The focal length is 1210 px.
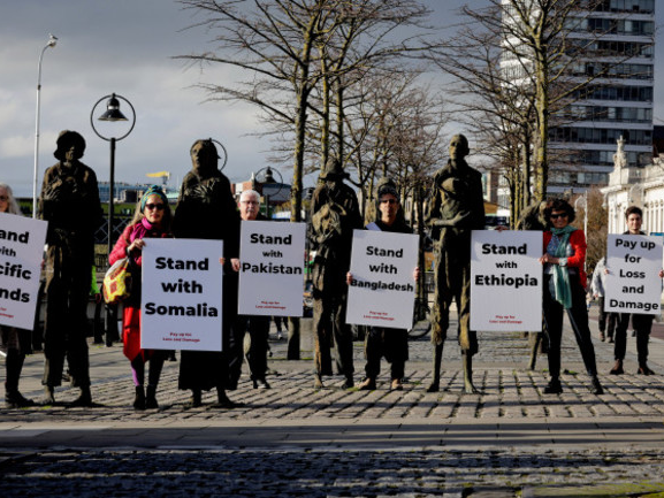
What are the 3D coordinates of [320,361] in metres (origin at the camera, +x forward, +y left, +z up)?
(12.56, 0.12, -1.17)

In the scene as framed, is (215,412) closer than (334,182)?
Yes

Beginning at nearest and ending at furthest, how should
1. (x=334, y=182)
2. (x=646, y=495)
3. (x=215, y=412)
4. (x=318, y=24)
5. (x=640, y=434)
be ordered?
1. (x=646, y=495)
2. (x=640, y=434)
3. (x=215, y=412)
4. (x=334, y=182)
5. (x=318, y=24)

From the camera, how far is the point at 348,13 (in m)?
18.0

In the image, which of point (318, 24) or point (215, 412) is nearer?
point (215, 412)

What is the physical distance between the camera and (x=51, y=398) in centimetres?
1072

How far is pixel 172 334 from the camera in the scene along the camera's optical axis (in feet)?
34.1

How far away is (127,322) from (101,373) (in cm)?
497

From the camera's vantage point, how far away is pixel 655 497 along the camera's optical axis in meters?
5.94

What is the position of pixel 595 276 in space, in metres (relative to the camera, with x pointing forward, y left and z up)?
(23.25, -5.05, -0.53)

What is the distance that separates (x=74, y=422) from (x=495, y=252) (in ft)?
15.0

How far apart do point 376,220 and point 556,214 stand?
1946mm

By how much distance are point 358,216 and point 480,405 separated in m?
2.65

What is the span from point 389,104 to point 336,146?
460cm

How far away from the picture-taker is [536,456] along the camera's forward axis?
7530mm

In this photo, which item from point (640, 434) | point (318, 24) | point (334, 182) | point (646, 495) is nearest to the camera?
point (646, 495)

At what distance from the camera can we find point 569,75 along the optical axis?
2428 centimetres

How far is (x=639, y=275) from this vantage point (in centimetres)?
1479

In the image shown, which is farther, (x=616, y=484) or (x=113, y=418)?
(x=113, y=418)

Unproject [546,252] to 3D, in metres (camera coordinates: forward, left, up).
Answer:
(12.20, -2.16, -0.03)

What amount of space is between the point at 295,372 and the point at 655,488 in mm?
9182

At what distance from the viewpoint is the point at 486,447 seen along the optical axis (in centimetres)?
790

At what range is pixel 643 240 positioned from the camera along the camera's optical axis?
14.7 metres
